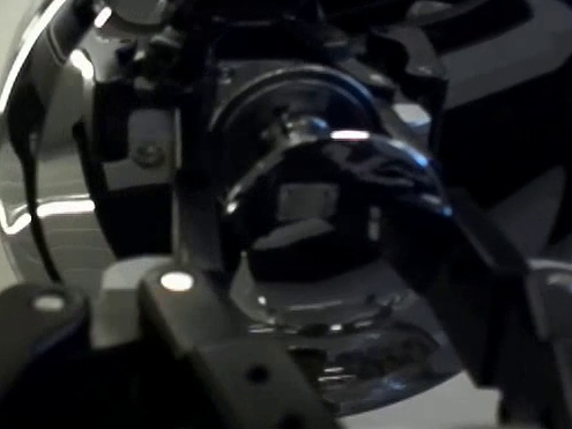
**Question:** Depth estimate for pixel (x=2, y=350), please. Report lengths in cm. Leave out the unit.
**Answer:** 10.5

**Question:** Between the silver lid located at (x=526, y=80) and pixel (x=290, y=347), what's the distance? Report lengths in cm. Leave out the unit.
**Answer:** 7.3

**Question:** Between pixel (x=354, y=363) and pixel (x=2, y=350), what's the distance? Report lengths in cm. Leave out the unit.
**Answer:** 10.4

**Question:** Looking at this photo, would you say pixel (x=157, y=88) is nearer to the camera than pixel (x=354, y=363)? Yes or no?
**Answer:** yes

**Question:** Give the depth of the silver lid located at (x=526, y=80) relative to the camera. Report lengths in cm. Leave out the unit.
**Answer:** 17.9

